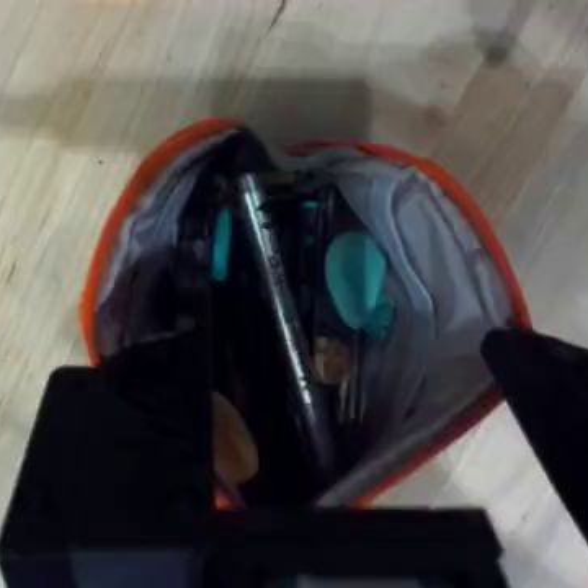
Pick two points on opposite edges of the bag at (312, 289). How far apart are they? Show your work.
True span ≈ 12.2 cm
Edges: (220, 391), (429, 162)
Span in the image = √((429 - 220)² + (391 - 162)²) = 310 px
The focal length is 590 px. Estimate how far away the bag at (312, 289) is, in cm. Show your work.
Distance = focal length × true span / span in the image = 590 × 12.2 / 310 = 23.2 cm
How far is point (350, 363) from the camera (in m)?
0.252
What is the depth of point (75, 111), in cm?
26.5
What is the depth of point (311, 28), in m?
0.262
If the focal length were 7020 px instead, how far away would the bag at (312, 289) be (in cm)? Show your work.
Distance = focal length × true span / span in the image = 7020 × 12.2 / 310 = 276.3 cm
